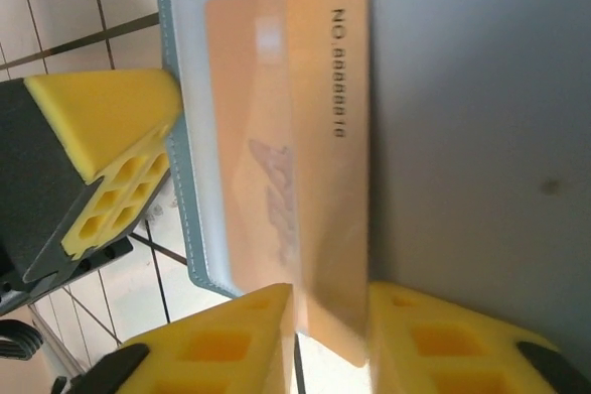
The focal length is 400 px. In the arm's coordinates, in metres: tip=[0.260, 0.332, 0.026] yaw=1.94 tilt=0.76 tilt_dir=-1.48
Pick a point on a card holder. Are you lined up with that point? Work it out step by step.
Card holder: pixel (483, 112)
Spot straight below the gripper: (338, 297)
Gap right in the picture ≈ 0.027 m
Gap up in the picture ≈ 0.045 m
Picture right, in the arm's axes = (cos(yaw), sin(yaw)) = (cos(1.94), sin(1.94)) = (-0.361, 0.933)
Picture up, in the arm's axes = (-sin(yaw), cos(yaw)) = (-0.933, -0.361)
Move = gap right × picture right + gap up × picture up = 0.027 × (-0.361, 0.933) + 0.045 × (-0.933, -0.361) = (-0.052, 0.009) m
New position = tip + move = (0.260, 0.332) + (-0.052, 0.009) = (0.208, 0.341) m
Distance to move = √((-0.052)² + 0.009²) = 0.053 m
Lined up (within 0.02 m)? 0.053 ≥ 0.02, so no
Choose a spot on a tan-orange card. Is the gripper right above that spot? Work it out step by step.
Tan-orange card: pixel (291, 141)
Spot straight below the gripper: (338, 297)
Gap right in the picture ≈ -0.014 m
Gap up in the picture ≈ 0.035 m
Picture right, in the arm's axes = (cos(yaw), sin(yaw)) = (cos(1.94), sin(1.94)) = (-0.361, 0.933)
Picture up, in the arm's axes = (-sin(yaw), cos(yaw)) = (-0.933, -0.361)
Move = gap right × picture right + gap up × picture up = -0.014 × (-0.361, 0.933) + 0.035 × (-0.933, -0.361) = (-0.028, -0.026) m
New position = tip + move = (0.260, 0.332) + (-0.028, -0.026) = (0.232, 0.306) m
Distance to move = √((-0.028)² + (-0.026)²) = 0.038 m
Lined up (within 0.02 m)? 0.038 ≥ 0.02, so no
